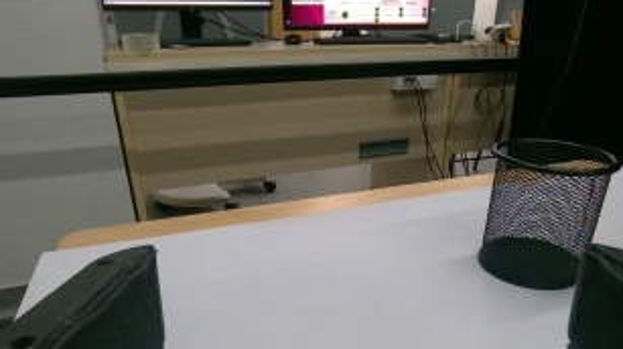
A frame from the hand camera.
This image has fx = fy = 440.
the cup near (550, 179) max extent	12.7cm
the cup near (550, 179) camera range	30.4cm
